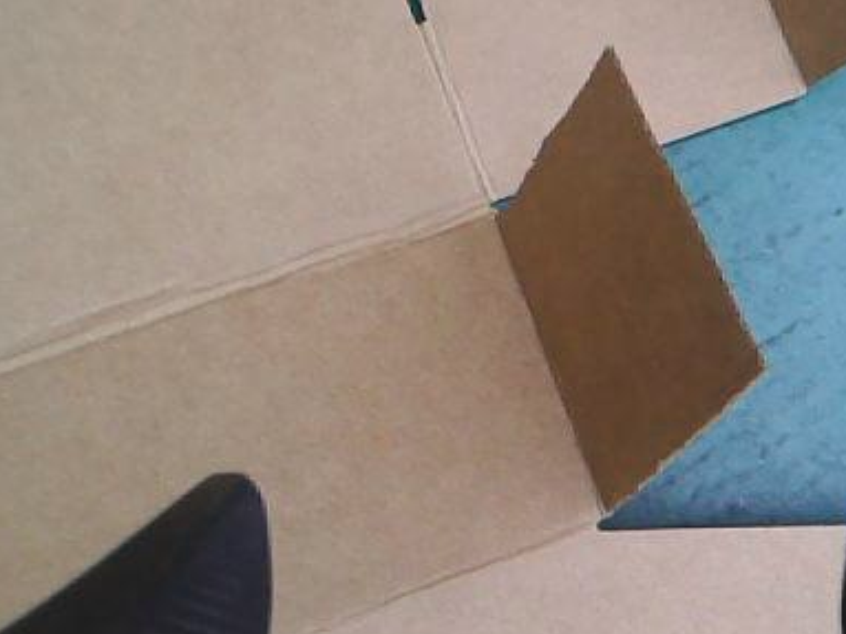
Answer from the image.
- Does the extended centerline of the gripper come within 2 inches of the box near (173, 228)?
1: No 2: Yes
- 1: No
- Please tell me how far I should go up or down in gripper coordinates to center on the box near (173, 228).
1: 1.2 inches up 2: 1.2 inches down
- 2: 1.2 inches down
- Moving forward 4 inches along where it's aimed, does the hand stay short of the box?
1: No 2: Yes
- 2: Yes
